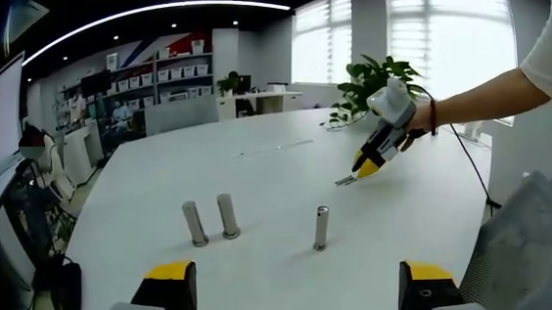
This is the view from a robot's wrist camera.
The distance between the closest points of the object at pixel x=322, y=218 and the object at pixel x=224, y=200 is 10.6 cm.
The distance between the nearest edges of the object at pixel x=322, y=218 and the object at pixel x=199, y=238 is 14.7 cm.
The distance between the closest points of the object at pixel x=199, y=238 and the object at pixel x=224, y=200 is 2.5 cm.
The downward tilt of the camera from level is 20°.
